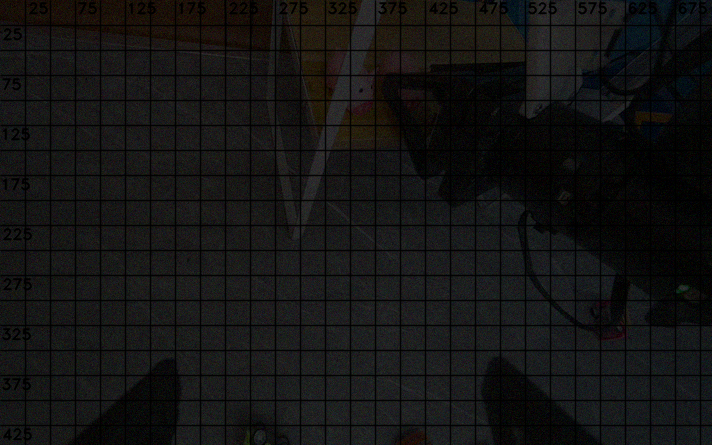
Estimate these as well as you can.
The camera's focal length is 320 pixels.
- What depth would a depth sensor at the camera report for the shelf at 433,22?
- The shelf at 433,22 sits about 34.3 cm away.
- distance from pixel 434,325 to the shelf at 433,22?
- 31.7 cm or so.
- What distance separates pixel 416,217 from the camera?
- About 43.3 cm.
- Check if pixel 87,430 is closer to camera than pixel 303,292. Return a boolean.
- True
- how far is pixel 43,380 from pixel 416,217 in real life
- 39.7 cm or so.
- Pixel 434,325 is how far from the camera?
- Estimated at 38.1 cm.
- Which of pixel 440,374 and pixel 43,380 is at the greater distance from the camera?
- Pixel 440,374 lies farther out.
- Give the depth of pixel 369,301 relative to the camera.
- 36.7 cm from the camera.
